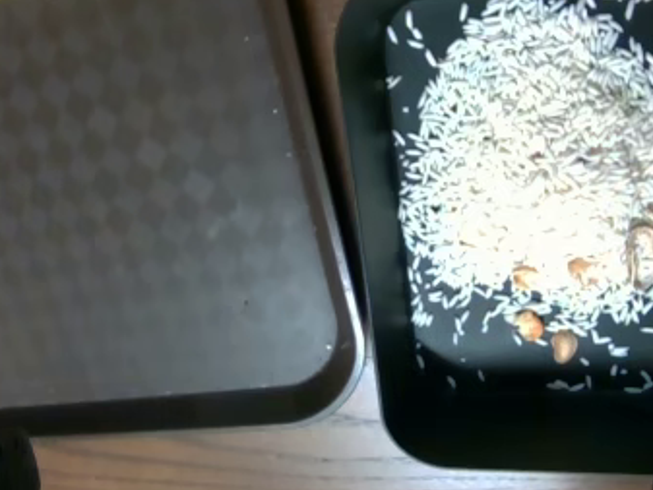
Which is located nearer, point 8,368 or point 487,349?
point 487,349

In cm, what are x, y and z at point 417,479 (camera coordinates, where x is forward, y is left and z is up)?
(30.5, -4.5, -11.5)

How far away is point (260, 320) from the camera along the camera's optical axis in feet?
0.950

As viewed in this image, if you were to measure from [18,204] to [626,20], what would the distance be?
27.0cm

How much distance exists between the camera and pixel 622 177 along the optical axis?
0.228 m

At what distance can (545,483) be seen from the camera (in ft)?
0.948

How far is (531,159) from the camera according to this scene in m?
0.234

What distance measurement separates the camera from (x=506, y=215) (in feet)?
0.801

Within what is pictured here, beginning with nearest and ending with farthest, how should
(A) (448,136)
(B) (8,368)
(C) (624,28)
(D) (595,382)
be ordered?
1. (C) (624,28)
2. (A) (448,136)
3. (D) (595,382)
4. (B) (8,368)

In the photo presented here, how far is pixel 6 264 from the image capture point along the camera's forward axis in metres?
0.314

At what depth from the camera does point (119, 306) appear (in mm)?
306

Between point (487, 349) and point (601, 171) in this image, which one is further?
point (487, 349)

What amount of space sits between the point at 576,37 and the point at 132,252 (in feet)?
0.679

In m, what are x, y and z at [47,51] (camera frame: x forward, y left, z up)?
(0.270, 0.118, 0.082)

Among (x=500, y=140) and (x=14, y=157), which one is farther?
(x=14, y=157)

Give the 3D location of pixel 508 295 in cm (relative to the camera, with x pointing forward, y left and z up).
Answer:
(25.8, -7.5, -2.1)

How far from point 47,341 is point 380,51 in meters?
0.225

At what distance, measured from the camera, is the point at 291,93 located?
0.250m

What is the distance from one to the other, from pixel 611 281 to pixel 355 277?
0.102 metres

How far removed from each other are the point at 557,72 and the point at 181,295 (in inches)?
7.37

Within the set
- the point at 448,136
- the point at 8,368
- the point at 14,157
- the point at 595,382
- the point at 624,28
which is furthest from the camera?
the point at 8,368

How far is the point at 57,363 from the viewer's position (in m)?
0.329

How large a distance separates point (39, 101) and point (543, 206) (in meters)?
0.218
